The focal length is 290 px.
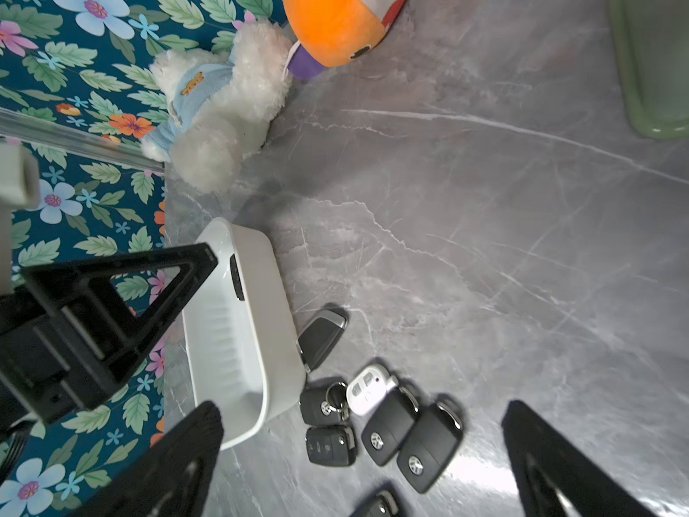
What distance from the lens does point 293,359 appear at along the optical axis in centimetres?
32.9

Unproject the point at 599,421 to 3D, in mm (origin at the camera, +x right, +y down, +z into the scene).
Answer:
(156, 93, 176)

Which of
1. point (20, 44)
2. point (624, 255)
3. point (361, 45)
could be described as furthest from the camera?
point (20, 44)

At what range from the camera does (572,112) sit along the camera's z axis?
0.630ft

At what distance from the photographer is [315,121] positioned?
0.356 m

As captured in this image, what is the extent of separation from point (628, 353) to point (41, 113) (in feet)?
3.011

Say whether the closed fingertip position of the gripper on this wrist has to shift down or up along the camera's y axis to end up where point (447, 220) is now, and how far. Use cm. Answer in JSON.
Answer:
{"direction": "up", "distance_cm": 7.9}

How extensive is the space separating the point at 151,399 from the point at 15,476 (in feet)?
0.693

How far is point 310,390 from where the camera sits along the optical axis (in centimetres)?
32.2

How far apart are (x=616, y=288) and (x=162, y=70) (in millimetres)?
543

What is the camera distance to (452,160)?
24.4 cm

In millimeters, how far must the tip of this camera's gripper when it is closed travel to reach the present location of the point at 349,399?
208

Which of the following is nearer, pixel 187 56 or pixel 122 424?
pixel 187 56

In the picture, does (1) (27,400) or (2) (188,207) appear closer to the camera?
(1) (27,400)

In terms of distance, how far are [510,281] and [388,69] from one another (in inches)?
8.82

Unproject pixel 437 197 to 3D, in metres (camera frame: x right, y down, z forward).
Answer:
(0.082, -0.049, 0.250)

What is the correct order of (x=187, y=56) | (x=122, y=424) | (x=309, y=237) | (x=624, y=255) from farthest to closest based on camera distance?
(x=122, y=424), (x=187, y=56), (x=309, y=237), (x=624, y=255)

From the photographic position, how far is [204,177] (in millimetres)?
307

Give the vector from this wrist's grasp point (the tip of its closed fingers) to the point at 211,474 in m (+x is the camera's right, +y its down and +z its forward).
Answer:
(-0.046, 0.017, 0.000)

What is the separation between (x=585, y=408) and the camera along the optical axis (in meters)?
0.180

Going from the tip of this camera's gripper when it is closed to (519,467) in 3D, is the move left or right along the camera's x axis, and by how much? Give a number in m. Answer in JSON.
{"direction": "right", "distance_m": 0.049}

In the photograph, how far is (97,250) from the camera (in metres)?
0.649

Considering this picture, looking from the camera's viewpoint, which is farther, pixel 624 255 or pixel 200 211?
pixel 200 211

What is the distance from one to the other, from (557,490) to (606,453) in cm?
15.9

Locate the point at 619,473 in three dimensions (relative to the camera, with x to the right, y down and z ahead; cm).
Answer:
(16.2, 11.8, 16.9)

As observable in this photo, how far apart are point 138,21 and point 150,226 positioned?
1.417 feet

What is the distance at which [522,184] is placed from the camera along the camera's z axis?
209 mm
